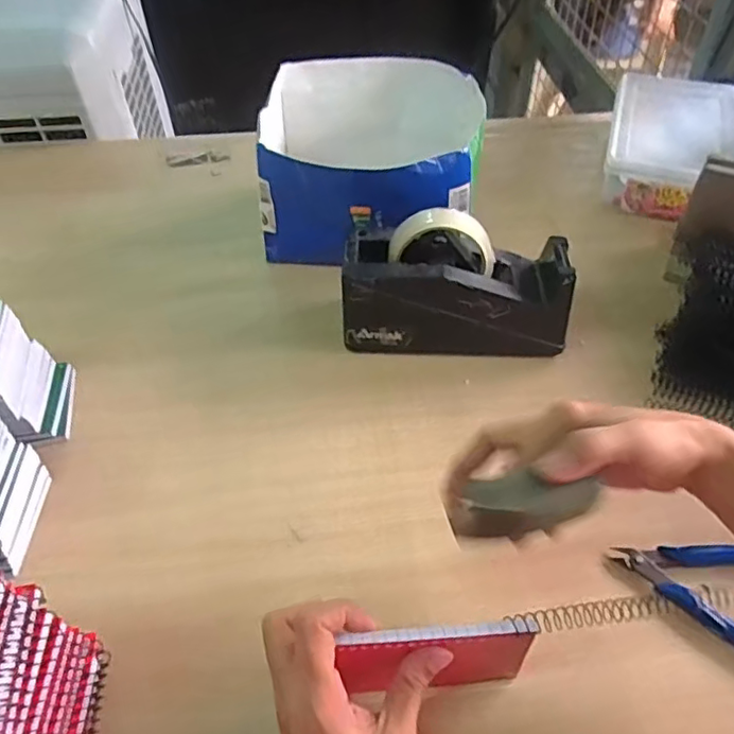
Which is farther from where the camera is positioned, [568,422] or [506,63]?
[506,63]

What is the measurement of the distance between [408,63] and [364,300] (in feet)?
1.062

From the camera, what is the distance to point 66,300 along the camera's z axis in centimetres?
66.8

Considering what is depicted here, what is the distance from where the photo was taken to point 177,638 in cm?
41.3

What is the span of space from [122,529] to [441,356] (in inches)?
12.71

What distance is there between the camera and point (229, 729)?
1.285 ft

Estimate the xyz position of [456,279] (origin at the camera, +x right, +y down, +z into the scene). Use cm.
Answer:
(7.9, -7.7, 54.5)

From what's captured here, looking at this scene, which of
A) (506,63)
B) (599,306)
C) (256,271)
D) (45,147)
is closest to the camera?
(599,306)

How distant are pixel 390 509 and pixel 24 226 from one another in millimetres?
587

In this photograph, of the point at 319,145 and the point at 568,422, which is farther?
the point at 319,145

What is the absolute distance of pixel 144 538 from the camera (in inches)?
18.21

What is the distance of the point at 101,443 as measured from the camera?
0.540 m

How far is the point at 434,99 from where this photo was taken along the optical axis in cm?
71.4

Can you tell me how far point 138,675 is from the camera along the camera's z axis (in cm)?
39.5

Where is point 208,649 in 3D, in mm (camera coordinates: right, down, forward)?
(-107, 190, 415)

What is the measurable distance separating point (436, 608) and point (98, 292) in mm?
493

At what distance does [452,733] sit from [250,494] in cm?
22.4

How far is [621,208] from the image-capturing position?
76.3 centimetres

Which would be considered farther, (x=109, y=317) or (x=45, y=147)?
(x=45, y=147)

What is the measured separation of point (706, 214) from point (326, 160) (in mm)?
442

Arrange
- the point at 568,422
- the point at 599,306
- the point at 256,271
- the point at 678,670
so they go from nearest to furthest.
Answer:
the point at 568,422 < the point at 678,670 < the point at 599,306 < the point at 256,271

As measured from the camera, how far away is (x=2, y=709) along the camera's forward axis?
0.284 m

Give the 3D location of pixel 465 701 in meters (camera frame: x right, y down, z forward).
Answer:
(0.062, 0.213, 0.393)
